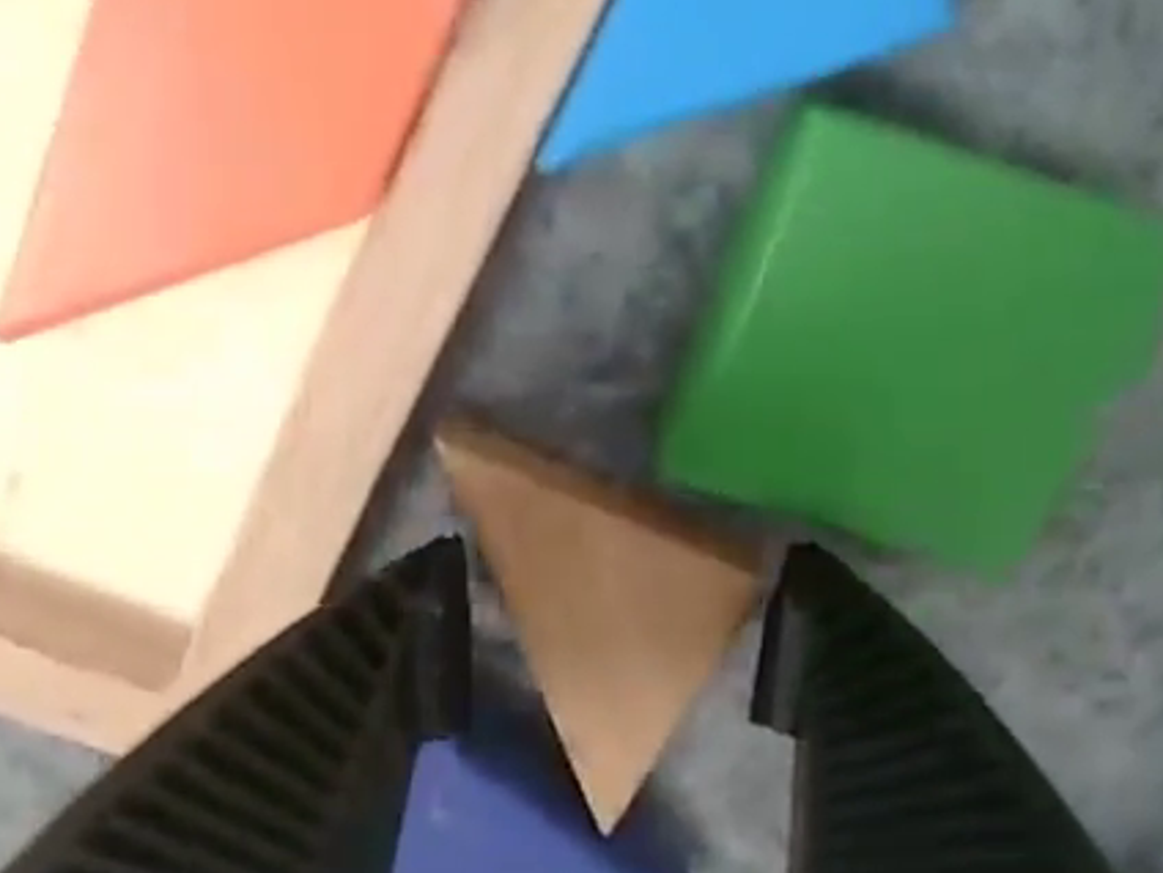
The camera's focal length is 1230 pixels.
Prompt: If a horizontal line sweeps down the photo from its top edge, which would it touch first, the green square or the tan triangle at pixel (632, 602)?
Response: the green square

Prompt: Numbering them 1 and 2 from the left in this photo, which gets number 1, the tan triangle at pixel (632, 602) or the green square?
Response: the tan triangle

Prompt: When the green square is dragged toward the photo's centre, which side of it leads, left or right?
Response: left

